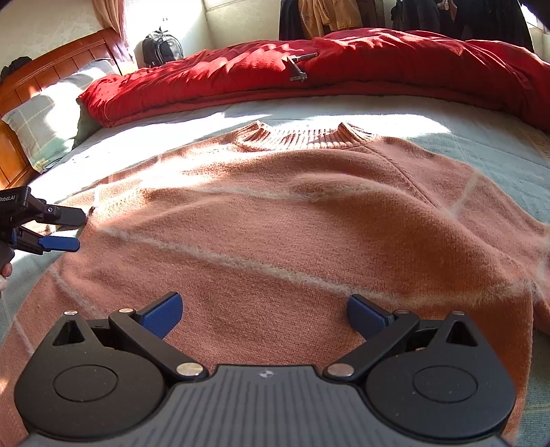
Not the pixel distance, the real one: how far is the orange knitted sweater located at (292, 220) from pixel (184, 318) in centimetres?
~11.6 centimetres.
Please tell me the depth of the orange knitted sweater located at (292, 220) as seen from the camera. Give it in centimetres.
~21.3 centimetres.
Distance from camera to the red quilt located at (308, 68): does it exceed 20 centimetres?
Yes.
what is distance of pixel (340, 37) to the camera
Give it in centimetres.
~56.5 centimetres.
How far off is pixel (121, 340) from the red quilt located at (308, 68) in centimetres?
~59.6 centimetres.
From where this photo was taken, how far away is pixel (143, 40) in centimetres?
~124.3 centimetres.
Find which of pixel (170, 280) and pixel (184, 318) lies farther from the camera.
Pixel (170, 280).
Relative to the camera, is pixel (105, 278) nearer than pixel (266, 425)?
No.
